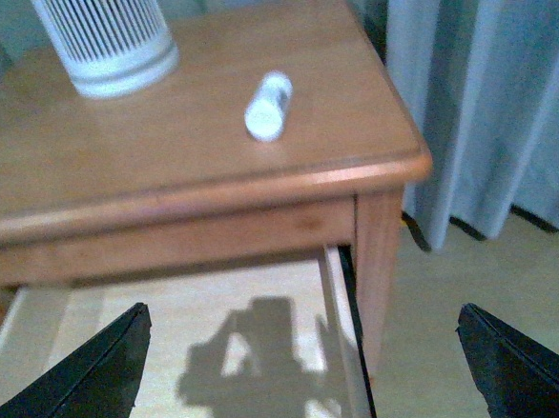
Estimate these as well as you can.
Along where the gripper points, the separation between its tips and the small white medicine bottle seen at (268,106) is 22.6 centimetres.
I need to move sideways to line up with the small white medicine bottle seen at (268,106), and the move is 1.1 centimetres to the left.
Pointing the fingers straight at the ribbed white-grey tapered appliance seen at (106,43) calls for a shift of 17.6 centimetres to the left and 4.5 centimetres up.
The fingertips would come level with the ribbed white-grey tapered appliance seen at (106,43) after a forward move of 35.1 centimetres.
